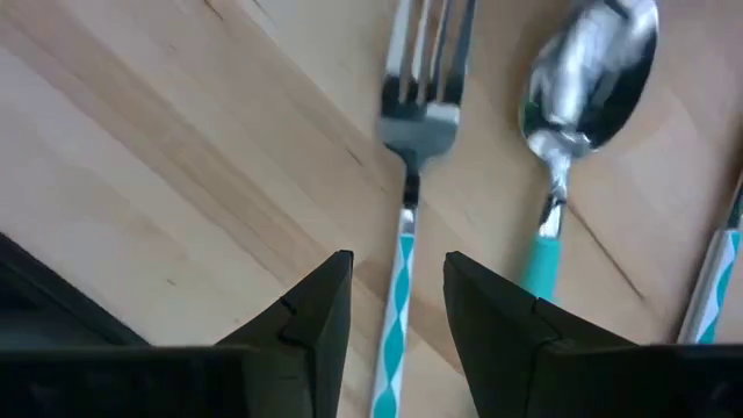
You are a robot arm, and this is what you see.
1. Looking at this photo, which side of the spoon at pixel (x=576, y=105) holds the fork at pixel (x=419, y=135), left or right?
left
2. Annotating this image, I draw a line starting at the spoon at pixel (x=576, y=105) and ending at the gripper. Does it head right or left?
left
